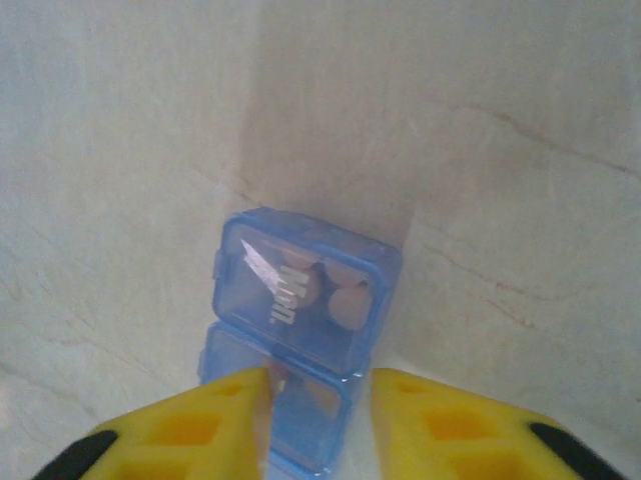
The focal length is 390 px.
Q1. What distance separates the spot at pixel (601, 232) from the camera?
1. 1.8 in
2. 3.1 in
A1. 2. 3.1 in

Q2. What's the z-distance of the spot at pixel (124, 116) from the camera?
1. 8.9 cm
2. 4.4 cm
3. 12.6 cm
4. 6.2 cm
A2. 3. 12.6 cm

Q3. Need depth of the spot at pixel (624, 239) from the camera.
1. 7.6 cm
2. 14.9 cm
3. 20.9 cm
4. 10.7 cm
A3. 1. 7.6 cm

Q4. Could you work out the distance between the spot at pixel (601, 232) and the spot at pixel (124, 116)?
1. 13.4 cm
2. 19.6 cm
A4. 1. 13.4 cm

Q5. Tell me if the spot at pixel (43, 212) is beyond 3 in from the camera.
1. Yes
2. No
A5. 1. Yes

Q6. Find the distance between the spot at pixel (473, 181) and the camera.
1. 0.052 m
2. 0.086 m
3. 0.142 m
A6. 2. 0.086 m

